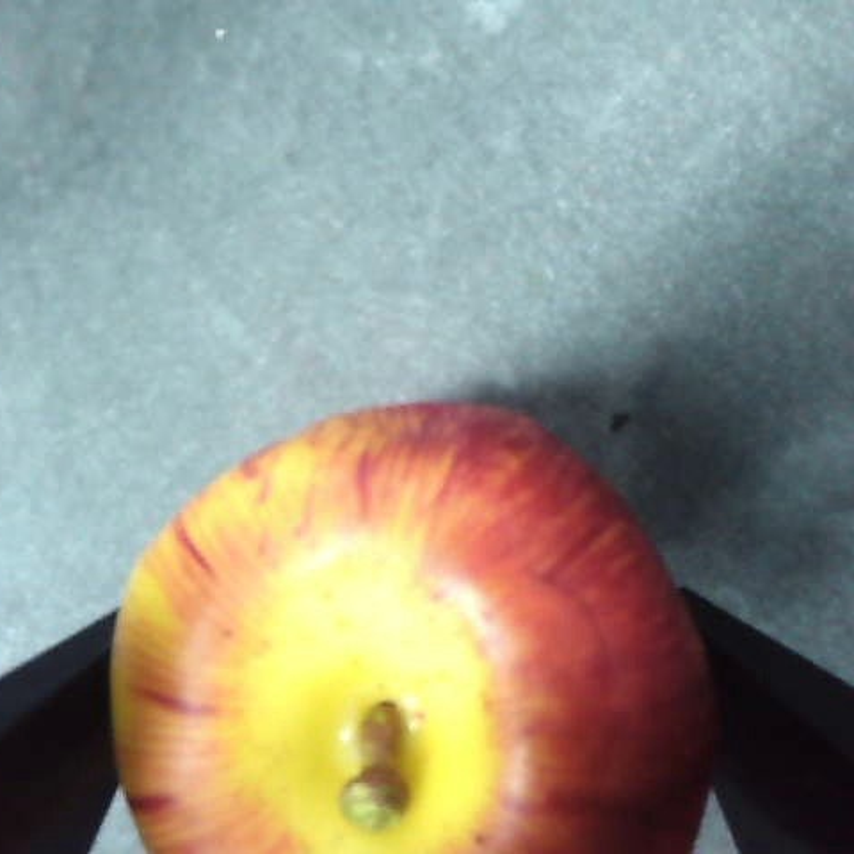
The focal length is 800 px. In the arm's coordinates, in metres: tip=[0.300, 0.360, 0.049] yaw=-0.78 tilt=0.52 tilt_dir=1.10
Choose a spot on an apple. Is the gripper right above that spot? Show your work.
Apple: pixel (410, 636)
Where the gripper would land: (420, 617)
Error right in the picture ~ 0.006 m
Error up in the picture ~ 0.004 m
Picture right, in the arm's axes = (cos(yaw), sin(yaw)) = (cos(-0.78), sin(-0.78)) = (0.711, -0.703)
Picture up, in the arm's axes = (-sin(yaw), cos(yaw)) = (0.703, 0.711)
Move = error right * picture right + error up * picture up = 0.006 * (0.711, -0.703) + 0.004 * (0.703, 0.711) = (0.007, -0.001) m
Target = tip + move = (0.300, 0.360) + (0.007, -0.001) = (0.307, 0.359) m
Length of the move = sqrt(0.007**2 + (-0.001)**2) = 0.007 m
Lined up (within 0.02 m)? 0.007 < 0.02, so yes
